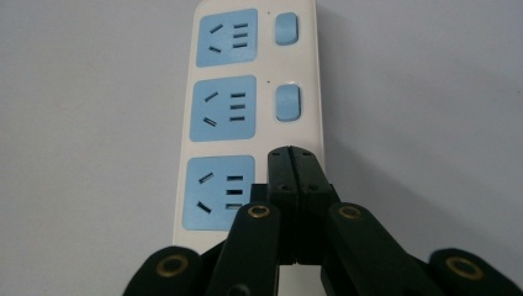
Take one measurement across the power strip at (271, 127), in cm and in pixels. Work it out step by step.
True span ≈ 6.9 cm
Opposite edges: (184, 119), (321, 132)
Span in the image = √((321 - 184)² + (132 - 119)²) = 138 px
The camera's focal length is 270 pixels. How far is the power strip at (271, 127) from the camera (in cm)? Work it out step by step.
Distance = focal length × true span / span in the image = 270 × 6.9 / 138 = 13.5 cm
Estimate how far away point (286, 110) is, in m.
0.125
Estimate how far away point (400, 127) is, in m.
0.141
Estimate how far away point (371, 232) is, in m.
0.061
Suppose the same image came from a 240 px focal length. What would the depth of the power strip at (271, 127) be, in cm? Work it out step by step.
Distance = focal length × true span / span in the image = 240 × 6.9 / 138 = 12.0 cm
